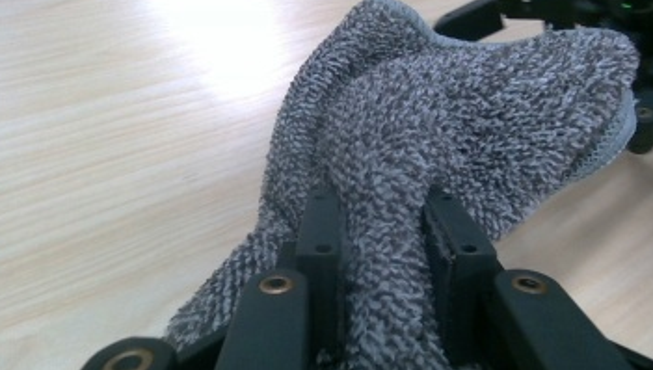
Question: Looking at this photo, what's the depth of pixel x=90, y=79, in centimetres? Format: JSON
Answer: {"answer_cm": 24.7}

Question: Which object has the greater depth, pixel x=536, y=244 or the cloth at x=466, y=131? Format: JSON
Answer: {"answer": "pixel x=536, y=244"}

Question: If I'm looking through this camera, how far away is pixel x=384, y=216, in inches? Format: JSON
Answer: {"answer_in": 3.6}

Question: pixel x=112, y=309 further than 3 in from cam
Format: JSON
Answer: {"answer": true}

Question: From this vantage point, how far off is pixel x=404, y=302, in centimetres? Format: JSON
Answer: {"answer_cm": 7.7}

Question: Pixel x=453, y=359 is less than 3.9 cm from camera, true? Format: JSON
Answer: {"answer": false}

